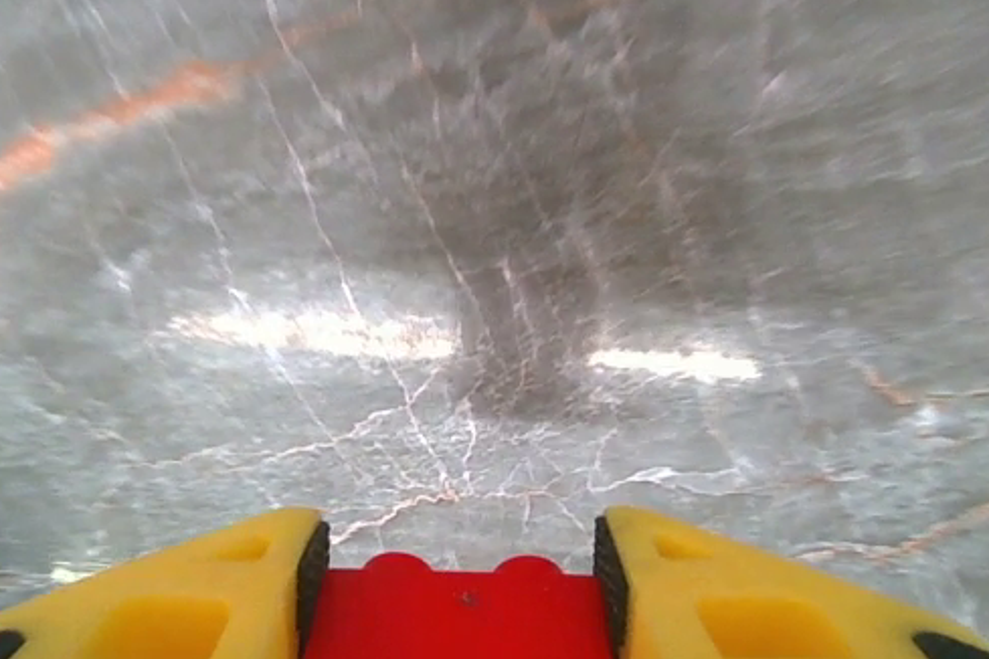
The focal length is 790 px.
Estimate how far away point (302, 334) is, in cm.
13.6
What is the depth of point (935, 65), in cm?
10.8
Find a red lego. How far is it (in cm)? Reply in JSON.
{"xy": [456, 653], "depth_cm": 7.9}
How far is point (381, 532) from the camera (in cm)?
14.8
